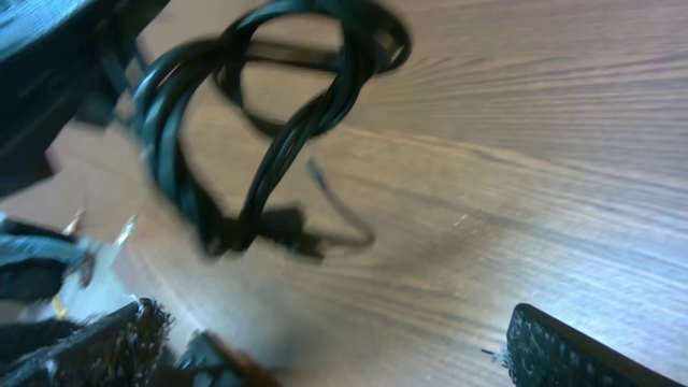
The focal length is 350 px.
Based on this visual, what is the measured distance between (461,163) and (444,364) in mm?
211

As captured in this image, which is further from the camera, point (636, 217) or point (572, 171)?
point (572, 171)

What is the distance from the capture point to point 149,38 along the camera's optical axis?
29.79 inches

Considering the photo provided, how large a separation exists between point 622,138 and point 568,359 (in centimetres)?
33.4

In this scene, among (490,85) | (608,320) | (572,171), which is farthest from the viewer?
(490,85)

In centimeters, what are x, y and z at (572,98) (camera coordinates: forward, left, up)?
(35.6, -23.8, 9.6)

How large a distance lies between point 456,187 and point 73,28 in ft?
1.186

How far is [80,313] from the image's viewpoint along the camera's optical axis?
2.569 feet

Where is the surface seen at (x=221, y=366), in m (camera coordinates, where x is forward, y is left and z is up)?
(0.437, 0.150, -0.220)

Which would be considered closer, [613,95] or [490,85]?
[613,95]

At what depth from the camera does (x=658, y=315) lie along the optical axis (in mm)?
260

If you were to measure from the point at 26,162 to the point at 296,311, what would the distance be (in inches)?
14.76

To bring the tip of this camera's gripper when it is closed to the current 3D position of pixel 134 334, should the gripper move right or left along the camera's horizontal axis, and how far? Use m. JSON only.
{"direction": "left", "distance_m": 0.046}

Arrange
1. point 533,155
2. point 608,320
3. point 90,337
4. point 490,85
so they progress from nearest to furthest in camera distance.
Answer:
point 90,337 < point 608,320 < point 533,155 < point 490,85

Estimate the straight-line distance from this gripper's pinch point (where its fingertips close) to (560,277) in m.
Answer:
0.286

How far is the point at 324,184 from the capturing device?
0.504m

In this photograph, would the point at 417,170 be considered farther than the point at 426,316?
Yes

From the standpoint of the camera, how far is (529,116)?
0.373 meters

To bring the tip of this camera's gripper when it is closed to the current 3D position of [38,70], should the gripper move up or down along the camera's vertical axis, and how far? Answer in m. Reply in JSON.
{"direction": "up", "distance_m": 0.066}

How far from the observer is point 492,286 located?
33.0 cm

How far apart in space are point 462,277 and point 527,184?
4.48 inches

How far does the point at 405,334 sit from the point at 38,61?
1.167 feet

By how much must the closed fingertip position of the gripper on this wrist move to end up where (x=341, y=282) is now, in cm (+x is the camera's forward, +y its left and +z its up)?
(33.1, -0.1, -7.5)

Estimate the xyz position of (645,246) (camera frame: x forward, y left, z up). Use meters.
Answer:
(0.279, -0.246, -0.044)

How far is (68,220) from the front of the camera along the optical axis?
0.717 metres

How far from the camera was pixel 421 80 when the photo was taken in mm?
477

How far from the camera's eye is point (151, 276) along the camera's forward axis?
0.672 metres
